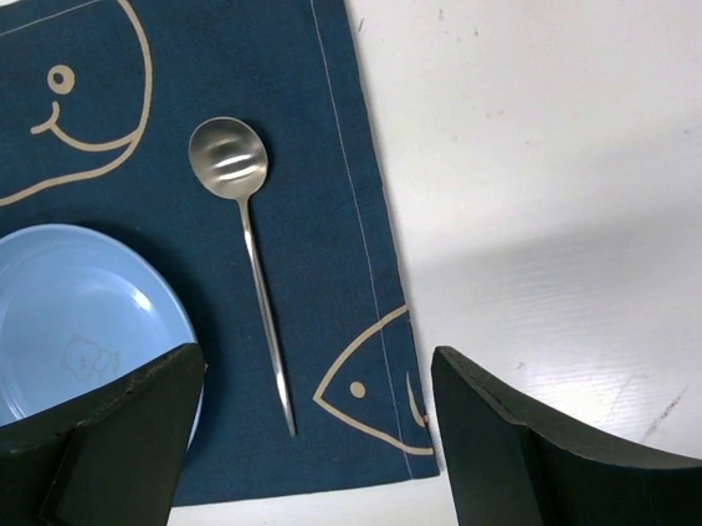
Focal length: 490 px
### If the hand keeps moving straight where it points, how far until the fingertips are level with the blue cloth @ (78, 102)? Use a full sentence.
Along the gripper's pointing direction, the blue cloth @ (78, 102) lies ahead of the fingertips by 0.229 m.

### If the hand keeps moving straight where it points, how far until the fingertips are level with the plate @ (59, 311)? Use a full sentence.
Along the gripper's pointing direction, the plate @ (59, 311) lies ahead of the fingertips by 0.135 m.

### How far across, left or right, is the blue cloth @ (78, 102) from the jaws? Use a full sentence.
Taken left-right from the claw, the blue cloth @ (78, 102) is located 0.170 m left.

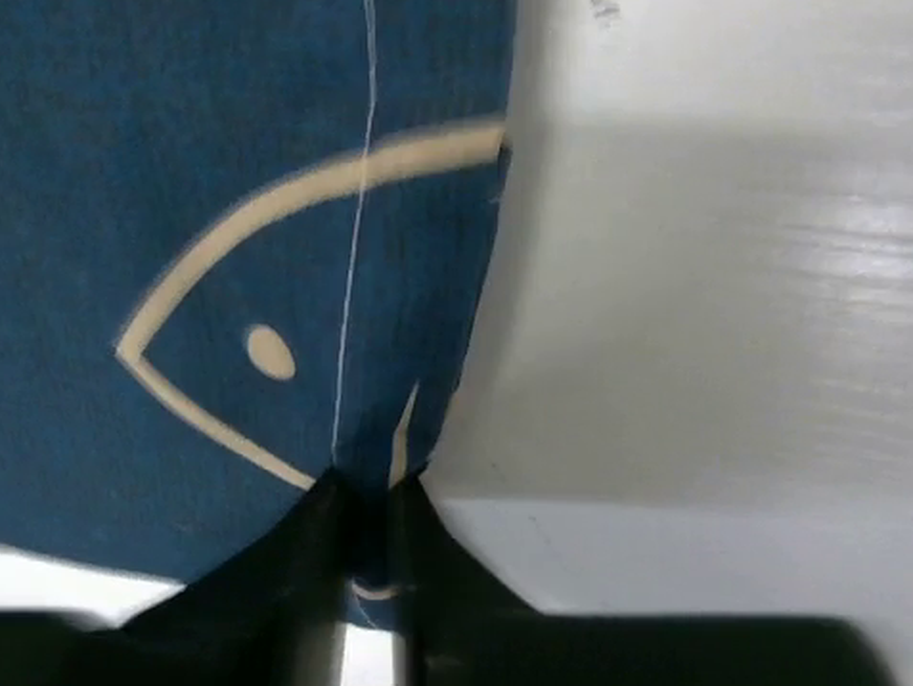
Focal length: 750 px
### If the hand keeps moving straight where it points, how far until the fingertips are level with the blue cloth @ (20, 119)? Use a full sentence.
Along the gripper's pointing direction, the blue cloth @ (20, 119) lies ahead of the fingertips by 0.027 m.

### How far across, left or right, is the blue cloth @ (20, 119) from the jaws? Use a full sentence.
Taken left-right from the claw, the blue cloth @ (20, 119) is located 0.055 m left.

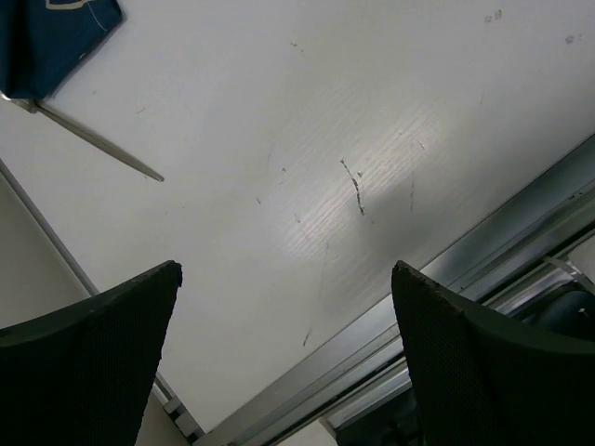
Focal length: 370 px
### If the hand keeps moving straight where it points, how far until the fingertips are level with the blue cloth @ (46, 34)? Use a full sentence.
Along the gripper's pointing direction, the blue cloth @ (46, 34) lies ahead of the fingertips by 0.250 m.

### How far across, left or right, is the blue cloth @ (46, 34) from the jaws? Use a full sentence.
Taken left-right from the claw, the blue cloth @ (46, 34) is located 0.218 m left.

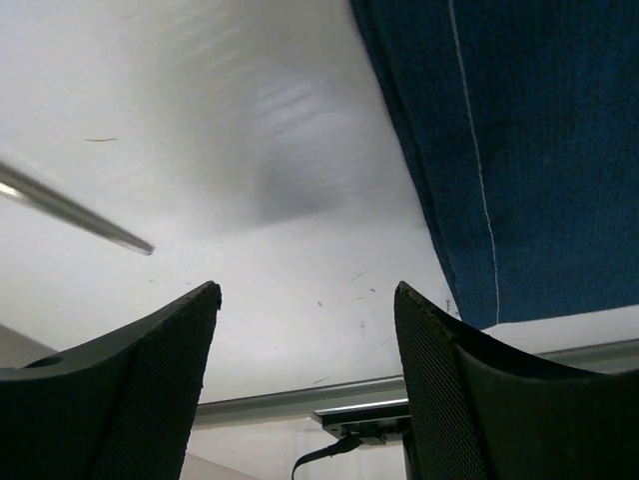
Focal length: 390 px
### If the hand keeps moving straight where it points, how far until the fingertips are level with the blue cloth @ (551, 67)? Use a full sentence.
Along the gripper's pointing direction, the blue cloth @ (551, 67) lies ahead of the fingertips by 0.030 m.

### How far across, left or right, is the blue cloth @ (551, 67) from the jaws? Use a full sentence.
Taken left-right from the claw, the blue cloth @ (551, 67) is located 0.074 m right.

